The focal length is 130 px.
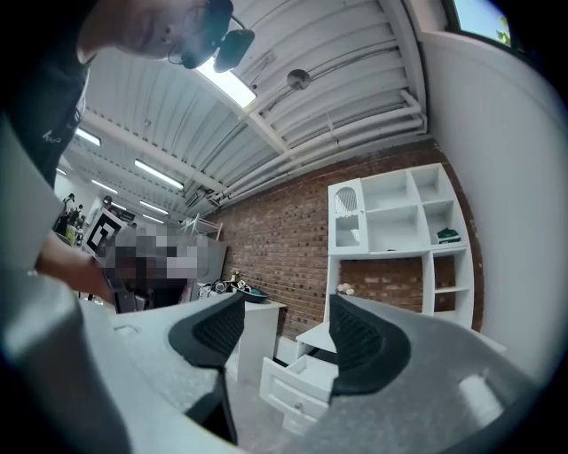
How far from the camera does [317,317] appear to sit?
1212 millimetres

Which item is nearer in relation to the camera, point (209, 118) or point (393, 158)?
point (393, 158)

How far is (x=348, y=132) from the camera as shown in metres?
1.270

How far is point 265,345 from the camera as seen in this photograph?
1140 millimetres

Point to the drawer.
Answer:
(305, 380)

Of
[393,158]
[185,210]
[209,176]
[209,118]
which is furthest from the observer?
[185,210]

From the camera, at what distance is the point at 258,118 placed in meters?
1.554

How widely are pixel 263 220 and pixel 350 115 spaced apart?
2087 millimetres

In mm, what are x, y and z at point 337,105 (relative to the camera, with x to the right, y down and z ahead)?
(694, -1562, 1315)

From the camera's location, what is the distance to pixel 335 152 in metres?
1.611

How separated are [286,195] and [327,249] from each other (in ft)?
3.859

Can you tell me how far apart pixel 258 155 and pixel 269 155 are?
0.682 feet

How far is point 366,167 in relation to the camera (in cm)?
146.3

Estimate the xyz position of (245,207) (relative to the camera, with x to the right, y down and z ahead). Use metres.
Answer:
(-0.847, -0.422, 2.892)

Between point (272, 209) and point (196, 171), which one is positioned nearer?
point (272, 209)

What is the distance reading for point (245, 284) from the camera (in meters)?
1.555

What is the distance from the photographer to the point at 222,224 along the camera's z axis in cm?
323.8

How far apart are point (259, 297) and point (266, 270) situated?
0.535 metres
